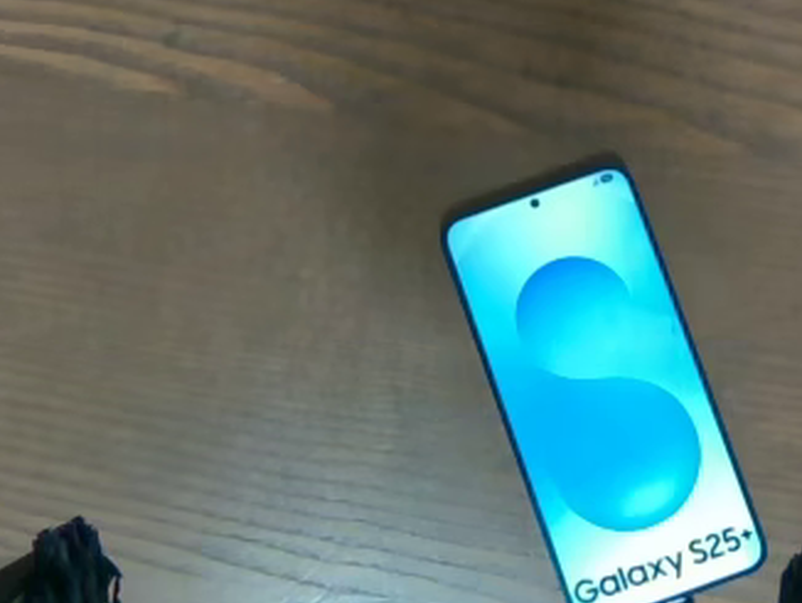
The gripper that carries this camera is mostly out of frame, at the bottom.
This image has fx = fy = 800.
Prompt: Distance of the smartphone located at x=626, y=459 from the gripper fingertips?
Options: 10 centimeters | 42 centimeters | 20 centimeters
Response: 20 centimeters

